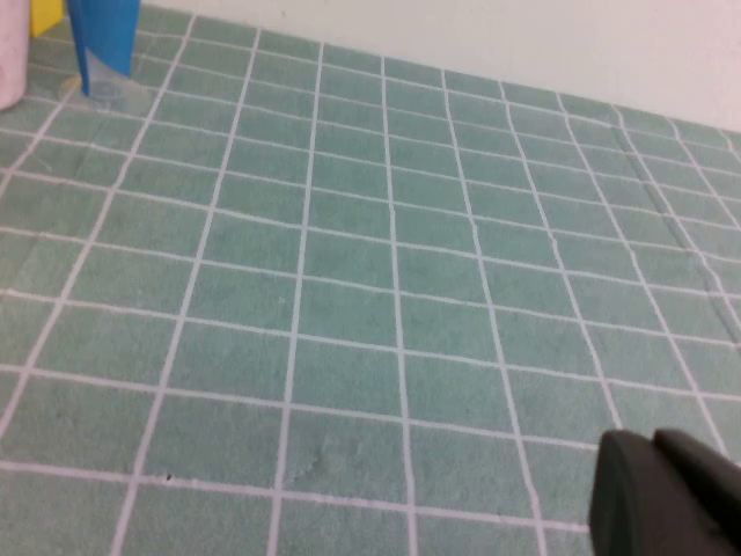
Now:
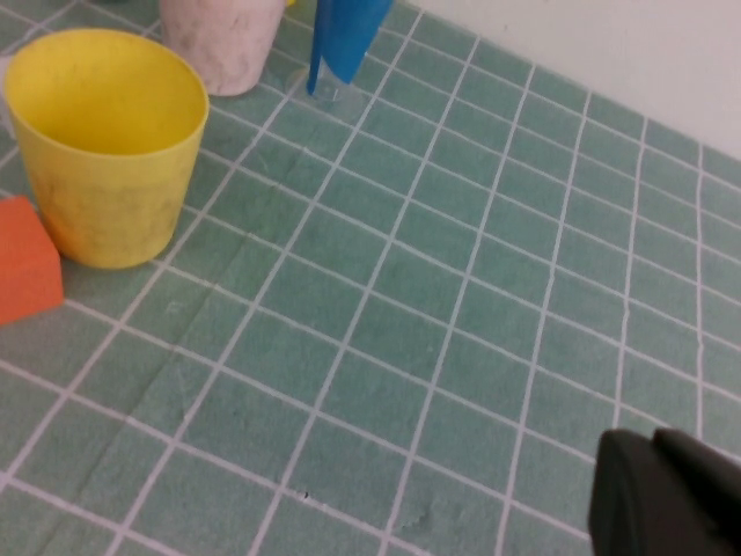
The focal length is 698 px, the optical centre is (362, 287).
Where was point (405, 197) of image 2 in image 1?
[219, 170]
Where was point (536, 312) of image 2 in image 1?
[386, 245]
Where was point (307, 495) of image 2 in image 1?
[170, 476]
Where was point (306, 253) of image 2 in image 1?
[115, 239]
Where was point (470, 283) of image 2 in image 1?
[310, 233]
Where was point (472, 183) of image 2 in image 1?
[288, 147]
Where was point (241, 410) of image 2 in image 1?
[66, 409]
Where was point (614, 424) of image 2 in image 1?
[493, 324]
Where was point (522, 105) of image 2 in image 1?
[320, 77]
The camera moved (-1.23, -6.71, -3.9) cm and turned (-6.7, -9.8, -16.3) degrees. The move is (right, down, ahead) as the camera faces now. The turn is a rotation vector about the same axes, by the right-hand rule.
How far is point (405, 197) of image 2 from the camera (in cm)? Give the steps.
Match in image 1: (219, 170)
Lens distortion: small
With the camera's turn undone = (219, 170) rotated by (6.7, 9.8, 16.3) degrees = (387, 68)
Shift in y = 68 - 197 = -129 px
Pixels from centre = 68 - 287 = -219 px
Depth = (focal length * move down - pixels from centre * move ahead) / shift = (698 * (-6.71) - (-219) * (-3.9)) / (-129) = (-4683.58 - 854.1) / (-129) = -5537.68 / (-129) = 42.9 cm
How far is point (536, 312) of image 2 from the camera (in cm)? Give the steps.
Match in image 1: (386, 245)
Lens distortion: small
With the camera's turn undone = (386, 245) rotated by (6.7, 9.8, 16.3) degrees = (530, 187)
Shift in y = 187 - 312 = -125 px
Pixels from centre = 187 - 287 = -100 px
Depth = (focal length * move down - pixels from centre * move ahead) / shift = (698 * (-6.71) - (-100) * (-3.9)) / (-125) = (-4683.58 - 390) / (-125) = -5073.58 / (-125) = 40.6 cm
